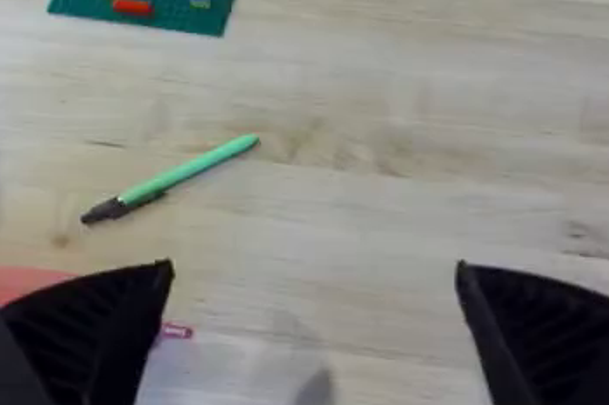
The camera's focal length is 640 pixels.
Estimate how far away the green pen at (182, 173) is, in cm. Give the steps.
Real size ≈ 14.6 cm
Edges: (84, 222), (257, 136)
Size in the image = √((257 − 84)² + (222 − 136)²) = 193 px
Depth = focal length × real size / size in the image = 640 × 14.6 / 193 = 48.4 cm
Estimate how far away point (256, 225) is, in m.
0.47
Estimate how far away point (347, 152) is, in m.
0.49
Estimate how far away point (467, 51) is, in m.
0.52
